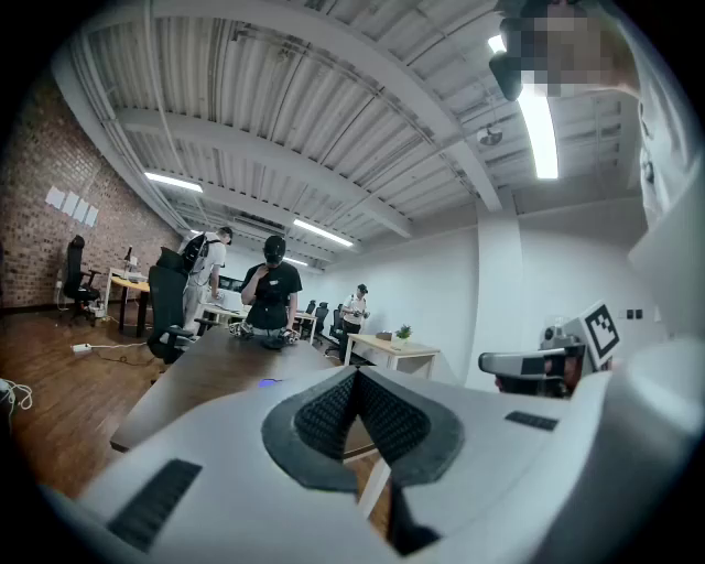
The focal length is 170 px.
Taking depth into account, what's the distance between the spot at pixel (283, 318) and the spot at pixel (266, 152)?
About 207.2 centimeters, straight-line.
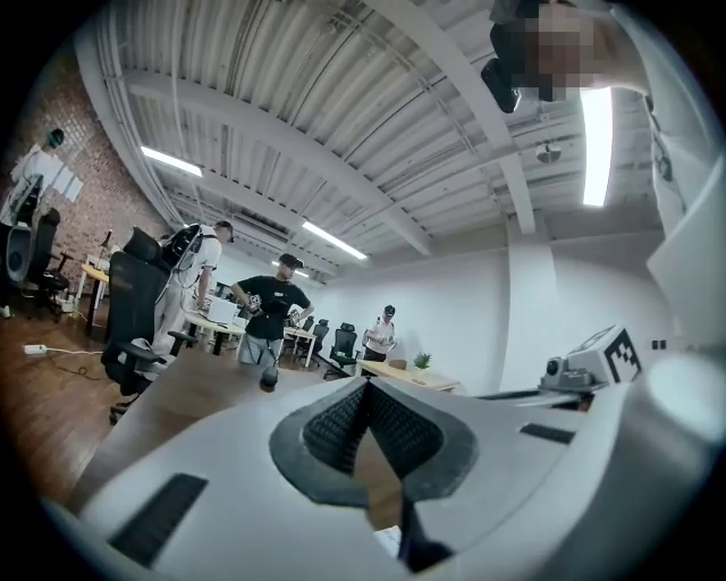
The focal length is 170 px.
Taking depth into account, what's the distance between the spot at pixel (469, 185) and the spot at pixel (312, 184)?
About 219.7 centimeters, straight-line.
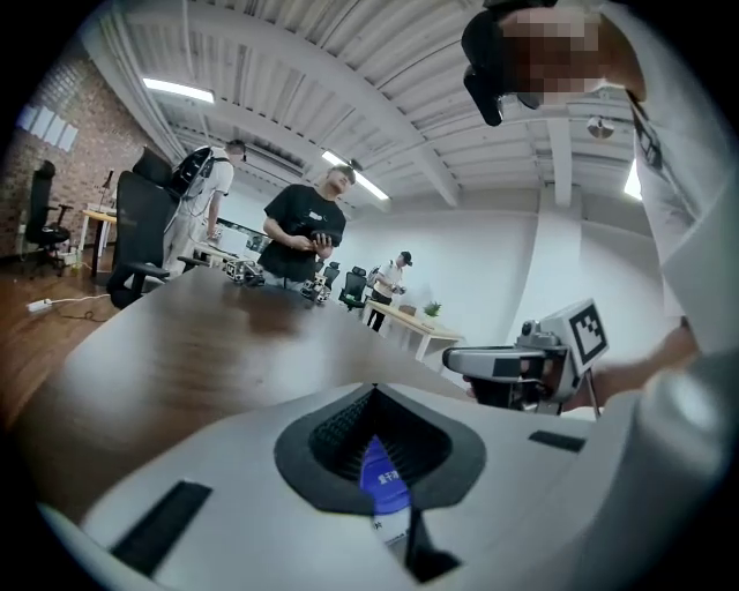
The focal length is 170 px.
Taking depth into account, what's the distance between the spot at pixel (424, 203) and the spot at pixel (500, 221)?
About 147.6 centimeters, straight-line.
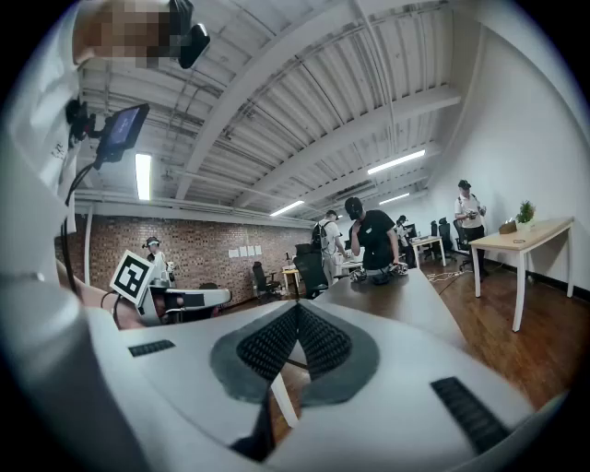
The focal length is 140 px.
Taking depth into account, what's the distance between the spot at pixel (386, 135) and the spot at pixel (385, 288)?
About 289.5 centimeters, straight-line.
